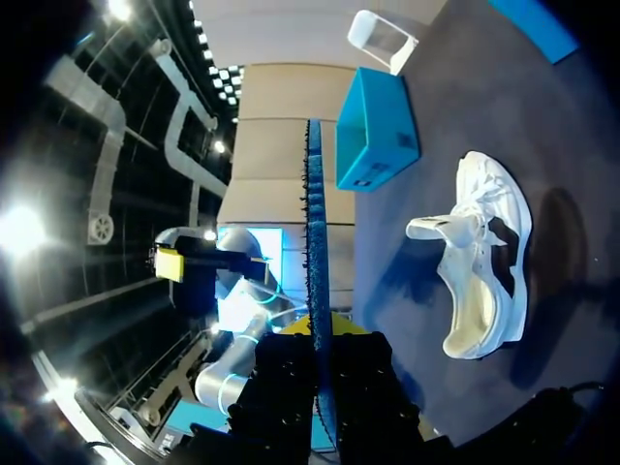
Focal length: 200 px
Question: Which has more distance from the camera: the surface at column 325, row 138 or the surface at column 234, row 105?
Answer: surface at column 234, row 105

Question: closer to camera: the surface at column 171, row 110 or the surface at column 275, row 143?
Answer: surface at column 275, row 143

Question: What depth does the camera see the surface at column 202, row 392 at in cm? Roughly is fine.
Answer: 31

Question: Tell me the distance from the viewpoint to the surface at column 163, row 266. I need it in cm. Roughly is fine.
Answer: 14

Question: What depth would a depth sensor at the camera report for the surface at column 349, row 283 in cm? Roughly is fine.
Answer: 223

